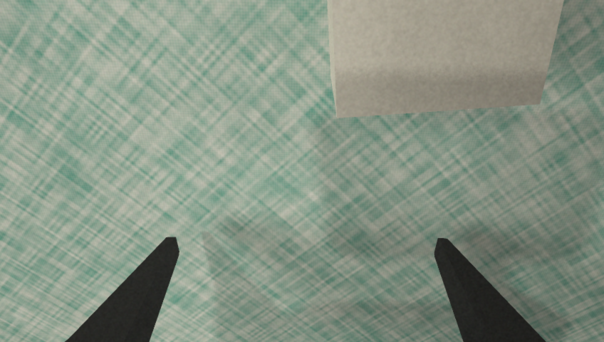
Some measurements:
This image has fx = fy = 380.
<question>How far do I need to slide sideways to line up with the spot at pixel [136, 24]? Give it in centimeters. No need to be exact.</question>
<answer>Best guess: 4 centimeters to the left.</answer>
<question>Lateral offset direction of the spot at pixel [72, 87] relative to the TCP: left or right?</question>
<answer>Left, that's it.</answer>
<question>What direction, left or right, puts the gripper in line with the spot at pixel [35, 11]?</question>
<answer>I'd say left.</answer>
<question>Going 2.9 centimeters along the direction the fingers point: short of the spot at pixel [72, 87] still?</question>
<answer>No.</answer>
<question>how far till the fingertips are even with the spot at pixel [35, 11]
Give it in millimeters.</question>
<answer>17 millimeters ahead.</answer>
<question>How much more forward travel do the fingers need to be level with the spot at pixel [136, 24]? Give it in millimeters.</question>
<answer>About 16 millimeters, forward only.</answer>
